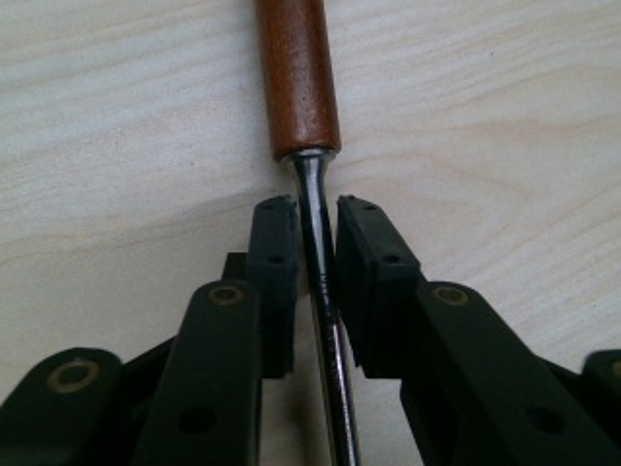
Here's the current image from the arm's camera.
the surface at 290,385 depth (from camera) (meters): 0.114
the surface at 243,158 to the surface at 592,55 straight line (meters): 0.113
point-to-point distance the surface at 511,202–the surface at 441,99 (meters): 0.037
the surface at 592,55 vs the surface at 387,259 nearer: surface at 387,259
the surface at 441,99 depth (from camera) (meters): 0.126
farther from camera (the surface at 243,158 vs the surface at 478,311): surface at 243,158
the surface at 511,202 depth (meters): 0.128
